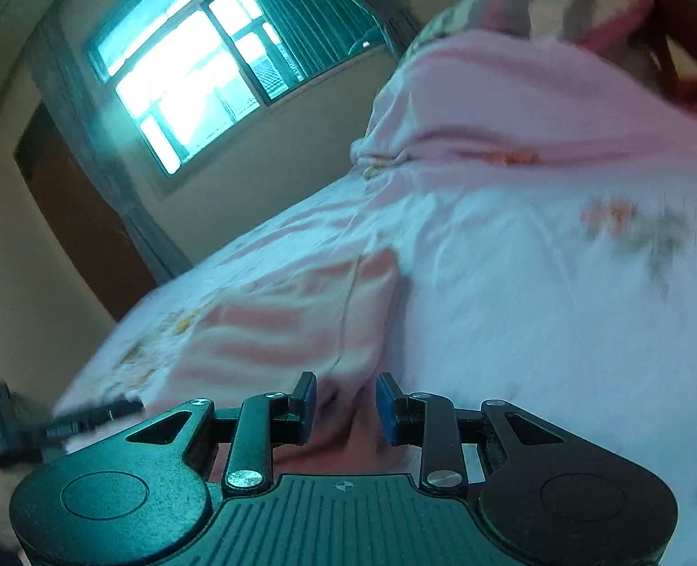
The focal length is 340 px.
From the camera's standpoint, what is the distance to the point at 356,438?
0.15 meters

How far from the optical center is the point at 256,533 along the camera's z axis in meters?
0.04

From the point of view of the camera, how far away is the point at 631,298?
14.6 centimetres

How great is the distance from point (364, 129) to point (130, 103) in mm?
1456

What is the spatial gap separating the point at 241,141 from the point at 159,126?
2.021ft

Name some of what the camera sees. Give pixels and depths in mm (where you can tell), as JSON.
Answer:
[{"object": "bed sheet", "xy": [550, 303], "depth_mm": 183}, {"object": "garment", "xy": [291, 331]}]

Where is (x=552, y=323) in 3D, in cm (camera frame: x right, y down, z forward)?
(11.9, 2.2, 17.1)

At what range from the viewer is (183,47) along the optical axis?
55.29 inches

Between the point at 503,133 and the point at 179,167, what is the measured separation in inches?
70.88

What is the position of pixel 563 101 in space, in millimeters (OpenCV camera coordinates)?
(265, -229, 314)

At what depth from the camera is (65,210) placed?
5.955 feet

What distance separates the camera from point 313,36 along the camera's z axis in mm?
1462

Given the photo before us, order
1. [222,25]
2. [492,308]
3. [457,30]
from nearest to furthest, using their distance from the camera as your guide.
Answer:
[492,308] < [457,30] < [222,25]

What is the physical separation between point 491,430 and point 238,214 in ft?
6.02

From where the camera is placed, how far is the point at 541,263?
21.5cm

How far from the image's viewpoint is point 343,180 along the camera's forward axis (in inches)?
34.98

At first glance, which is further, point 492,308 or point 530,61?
point 530,61

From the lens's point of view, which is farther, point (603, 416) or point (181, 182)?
point (181, 182)
